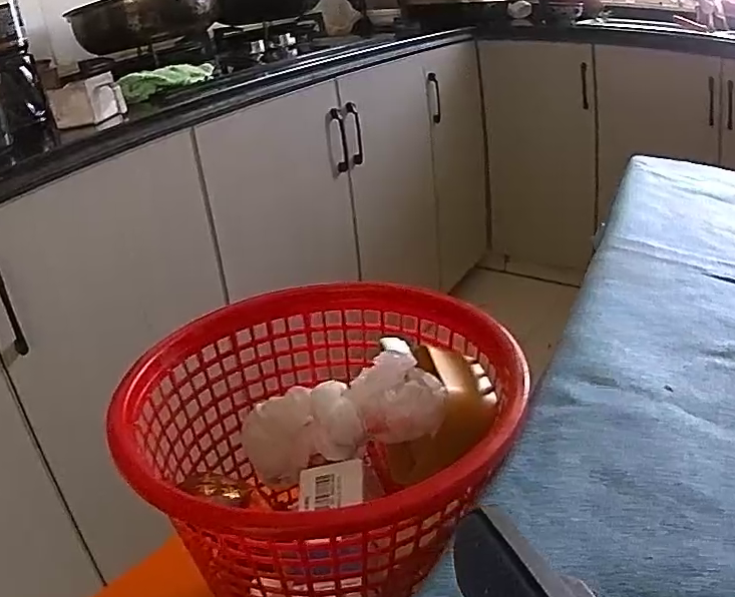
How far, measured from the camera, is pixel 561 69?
1612 millimetres

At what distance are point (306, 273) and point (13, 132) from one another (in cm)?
59.5

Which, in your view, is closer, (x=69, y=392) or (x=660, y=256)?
(x=660, y=256)

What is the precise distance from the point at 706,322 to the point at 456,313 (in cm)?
15.9

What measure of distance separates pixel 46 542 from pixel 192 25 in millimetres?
931

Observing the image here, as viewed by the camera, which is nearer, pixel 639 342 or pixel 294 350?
pixel 639 342

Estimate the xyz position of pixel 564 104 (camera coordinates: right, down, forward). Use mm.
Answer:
(589, -545, 1656)

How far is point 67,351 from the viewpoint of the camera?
2.419 ft

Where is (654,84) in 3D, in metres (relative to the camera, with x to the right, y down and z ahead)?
(0.816, -0.568, 1.486)

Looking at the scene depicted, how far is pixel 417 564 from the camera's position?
0.818 ft

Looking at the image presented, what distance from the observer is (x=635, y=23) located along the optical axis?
1.618m

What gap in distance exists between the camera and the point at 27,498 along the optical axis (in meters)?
0.715

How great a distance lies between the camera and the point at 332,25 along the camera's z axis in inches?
66.23

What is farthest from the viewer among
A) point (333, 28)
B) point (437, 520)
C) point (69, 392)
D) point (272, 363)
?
point (333, 28)

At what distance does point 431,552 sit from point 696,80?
1.612 m

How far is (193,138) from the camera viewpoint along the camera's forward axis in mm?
860

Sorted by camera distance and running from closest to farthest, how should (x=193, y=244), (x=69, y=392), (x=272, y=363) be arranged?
(x=272, y=363), (x=69, y=392), (x=193, y=244)

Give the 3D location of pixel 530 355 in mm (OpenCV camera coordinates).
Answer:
(438, 142, 1590)

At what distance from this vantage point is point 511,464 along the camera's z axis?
0.799ft

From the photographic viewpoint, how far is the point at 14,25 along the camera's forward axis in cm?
73.9

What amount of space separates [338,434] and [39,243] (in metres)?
0.543

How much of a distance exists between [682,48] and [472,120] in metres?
0.666

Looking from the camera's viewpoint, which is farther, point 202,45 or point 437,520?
point 202,45
